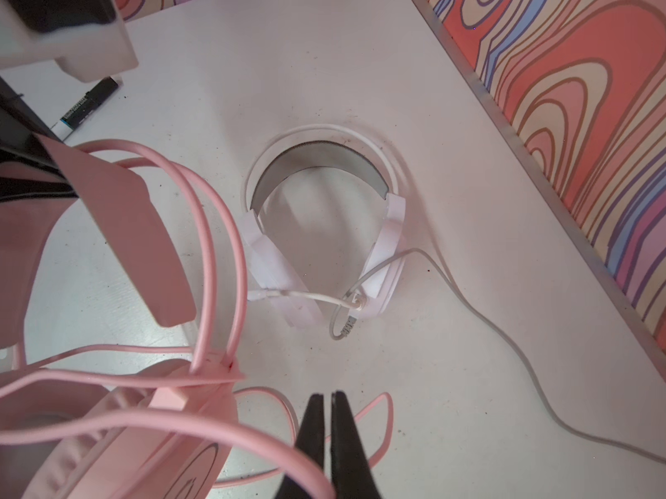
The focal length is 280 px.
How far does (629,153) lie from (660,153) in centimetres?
2.4

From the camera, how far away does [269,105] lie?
388 millimetres

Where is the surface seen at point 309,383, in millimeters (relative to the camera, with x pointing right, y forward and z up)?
(-26, 309, -138)

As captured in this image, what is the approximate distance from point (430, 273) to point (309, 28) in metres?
0.382

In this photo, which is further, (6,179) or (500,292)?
(500,292)

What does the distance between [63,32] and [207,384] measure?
0.150 metres

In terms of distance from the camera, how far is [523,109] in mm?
395

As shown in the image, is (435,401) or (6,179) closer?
(6,179)

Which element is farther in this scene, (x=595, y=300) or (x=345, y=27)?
(x=345, y=27)

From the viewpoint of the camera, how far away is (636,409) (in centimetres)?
32.0

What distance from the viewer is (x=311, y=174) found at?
1.206ft

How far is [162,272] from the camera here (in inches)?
6.09

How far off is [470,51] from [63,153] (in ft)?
1.688

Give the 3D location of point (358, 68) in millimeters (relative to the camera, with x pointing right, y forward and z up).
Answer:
(37, 410, 248)

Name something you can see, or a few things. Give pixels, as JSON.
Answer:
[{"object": "pink cable", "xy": [243, 263]}]

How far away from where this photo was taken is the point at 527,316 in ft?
1.110

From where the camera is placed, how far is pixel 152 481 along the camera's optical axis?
11.4cm

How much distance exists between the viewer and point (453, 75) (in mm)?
416
